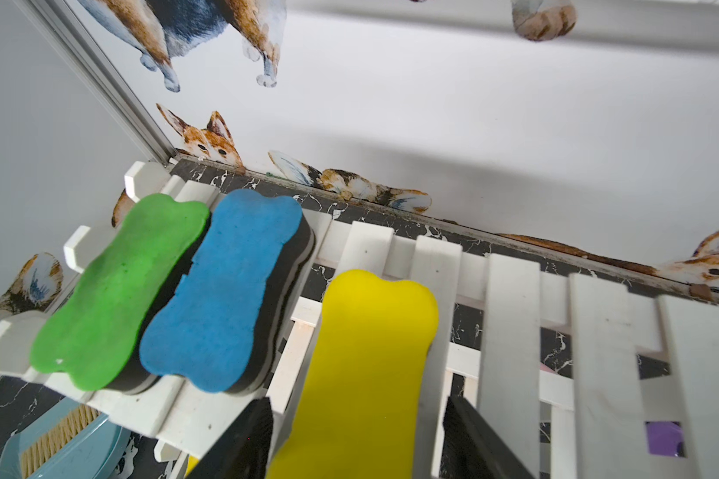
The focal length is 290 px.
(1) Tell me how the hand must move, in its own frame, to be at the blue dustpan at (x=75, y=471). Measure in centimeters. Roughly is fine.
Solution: Left by 32 centimeters, then down by 26 centimeters, then forward by 12 centimeters
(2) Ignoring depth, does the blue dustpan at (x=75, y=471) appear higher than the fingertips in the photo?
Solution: No
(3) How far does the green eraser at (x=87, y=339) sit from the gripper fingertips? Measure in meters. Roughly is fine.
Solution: 0.09 meters
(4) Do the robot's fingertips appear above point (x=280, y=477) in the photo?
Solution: Yes
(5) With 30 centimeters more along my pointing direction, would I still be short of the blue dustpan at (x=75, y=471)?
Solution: No
